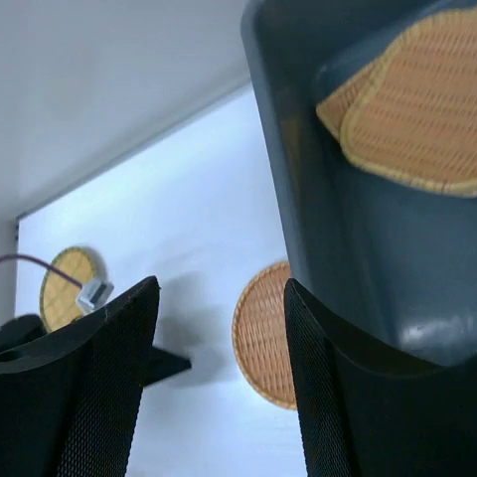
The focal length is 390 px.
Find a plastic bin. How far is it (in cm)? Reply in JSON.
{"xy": [437, 273], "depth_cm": 41.4}
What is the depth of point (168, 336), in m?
0.61
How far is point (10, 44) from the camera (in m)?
0.48
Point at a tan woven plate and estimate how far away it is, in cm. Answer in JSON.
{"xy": [258, 332], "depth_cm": 50.8}
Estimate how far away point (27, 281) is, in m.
0.86
